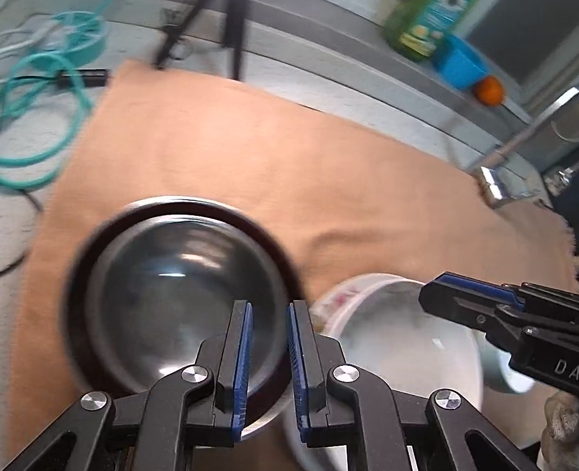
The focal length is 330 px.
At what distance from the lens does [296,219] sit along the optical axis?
11.89 inches

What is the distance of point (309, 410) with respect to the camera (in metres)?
0.070

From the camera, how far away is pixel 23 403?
0.481ft

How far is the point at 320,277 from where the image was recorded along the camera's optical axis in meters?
0.288

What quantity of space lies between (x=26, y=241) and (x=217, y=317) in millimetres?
190

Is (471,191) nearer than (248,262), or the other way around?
(248,262)

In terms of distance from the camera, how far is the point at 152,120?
28.4cm

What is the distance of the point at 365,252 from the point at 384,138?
0.610 feet

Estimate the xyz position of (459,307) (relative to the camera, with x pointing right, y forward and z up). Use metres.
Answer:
(0.087, 0.151, -0.037)

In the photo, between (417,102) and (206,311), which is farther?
(417,102)

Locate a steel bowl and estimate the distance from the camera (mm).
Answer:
(180,291), 185 mm

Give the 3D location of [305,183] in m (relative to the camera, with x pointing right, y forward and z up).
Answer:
(0.016, 0.327, 0.051)

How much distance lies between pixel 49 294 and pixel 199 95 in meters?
0.245

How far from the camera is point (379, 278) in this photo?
0.926 feet

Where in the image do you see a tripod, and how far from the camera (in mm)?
(236, 8), 288 mm

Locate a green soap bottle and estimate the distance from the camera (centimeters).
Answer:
(439, 0), 37.1 centimeters

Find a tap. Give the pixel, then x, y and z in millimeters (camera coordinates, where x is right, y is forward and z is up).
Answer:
[525, 135], at (364, 397, 148)

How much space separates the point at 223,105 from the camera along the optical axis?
0.328 m

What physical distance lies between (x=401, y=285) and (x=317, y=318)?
0.075 m

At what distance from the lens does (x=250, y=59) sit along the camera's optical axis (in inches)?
17.25

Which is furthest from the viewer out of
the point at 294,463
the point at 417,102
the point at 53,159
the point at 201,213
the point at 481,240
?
the point at 417,102
